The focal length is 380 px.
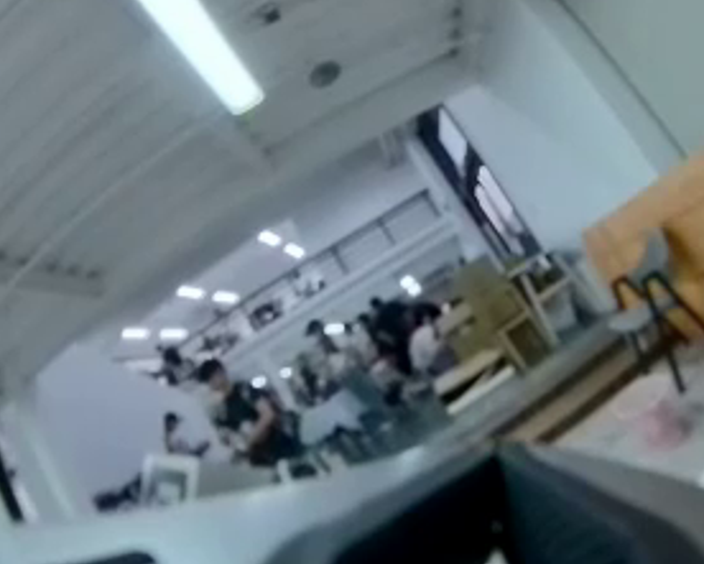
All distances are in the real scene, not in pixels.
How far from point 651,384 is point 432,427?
2.02m

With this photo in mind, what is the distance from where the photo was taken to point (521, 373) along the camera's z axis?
8.878 feet

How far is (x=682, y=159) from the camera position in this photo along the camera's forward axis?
140.5cm

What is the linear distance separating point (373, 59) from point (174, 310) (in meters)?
5.55

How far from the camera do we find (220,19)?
1768 millimetres

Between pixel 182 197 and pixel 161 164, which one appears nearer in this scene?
pixel 161 164

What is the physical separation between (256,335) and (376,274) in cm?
223.2

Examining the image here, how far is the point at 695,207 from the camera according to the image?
123.7 cm

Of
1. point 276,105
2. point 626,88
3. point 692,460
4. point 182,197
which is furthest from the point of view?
point 182,197

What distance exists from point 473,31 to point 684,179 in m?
1.85

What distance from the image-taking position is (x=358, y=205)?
6.25 metres

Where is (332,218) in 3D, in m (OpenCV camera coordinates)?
(-0.326, -1.017, 6.312)

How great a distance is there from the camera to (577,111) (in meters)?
1.80

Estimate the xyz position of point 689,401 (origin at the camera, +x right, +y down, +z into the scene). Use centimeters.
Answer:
(143.5, 58.4, 121.5)

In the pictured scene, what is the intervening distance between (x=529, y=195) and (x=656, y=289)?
1.85 m

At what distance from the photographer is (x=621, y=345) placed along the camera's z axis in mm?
2099

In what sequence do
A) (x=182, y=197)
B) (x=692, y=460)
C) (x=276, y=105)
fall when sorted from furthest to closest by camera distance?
(x=182, y=197)
(x=276, y=105)
(x=692, y=460)

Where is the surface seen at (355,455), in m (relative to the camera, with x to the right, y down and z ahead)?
(-0.030, 1.696, 3.729)

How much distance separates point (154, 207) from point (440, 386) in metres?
2.61

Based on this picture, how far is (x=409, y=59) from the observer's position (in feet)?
8.73

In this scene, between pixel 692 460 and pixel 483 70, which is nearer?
pixel 692 460

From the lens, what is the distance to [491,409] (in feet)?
8.16

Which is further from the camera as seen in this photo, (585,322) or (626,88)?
(585,322)
